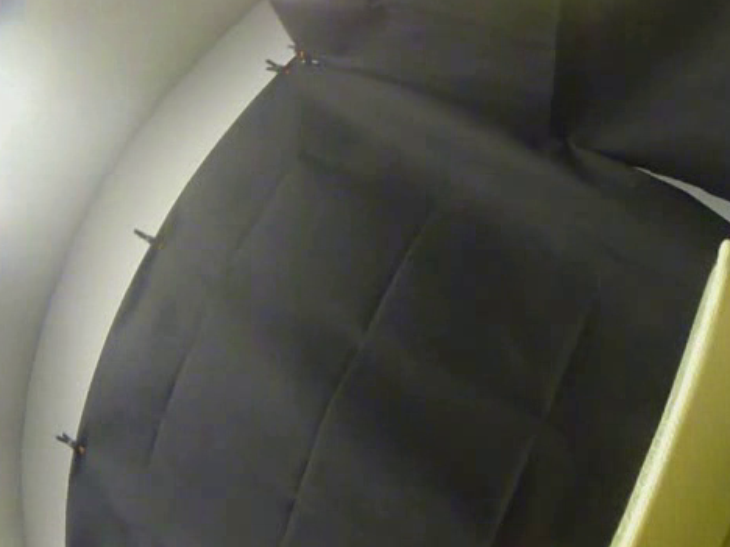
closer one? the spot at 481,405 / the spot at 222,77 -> The spot at 481,405 sits closer.
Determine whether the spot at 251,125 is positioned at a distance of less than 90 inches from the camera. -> yes
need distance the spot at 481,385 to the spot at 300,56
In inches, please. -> The distance is about 40.6 inches.
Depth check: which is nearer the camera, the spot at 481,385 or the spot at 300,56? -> The spot at 481,385, I think.
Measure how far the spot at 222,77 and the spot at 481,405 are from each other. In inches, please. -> Close to 50.7 inches.
